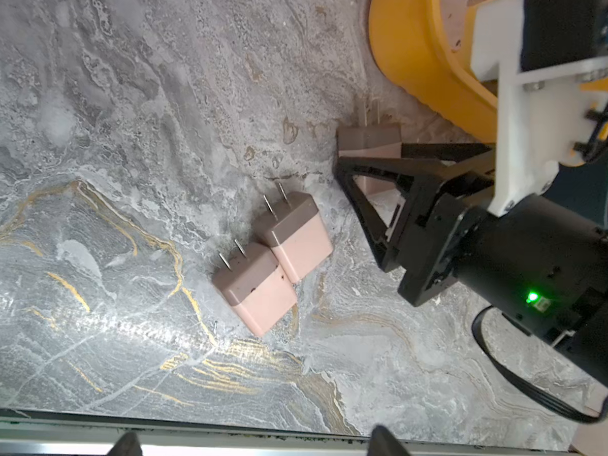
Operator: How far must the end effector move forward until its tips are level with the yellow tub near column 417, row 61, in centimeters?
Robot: 17.8 centimeters
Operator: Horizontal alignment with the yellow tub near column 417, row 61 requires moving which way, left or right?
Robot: right
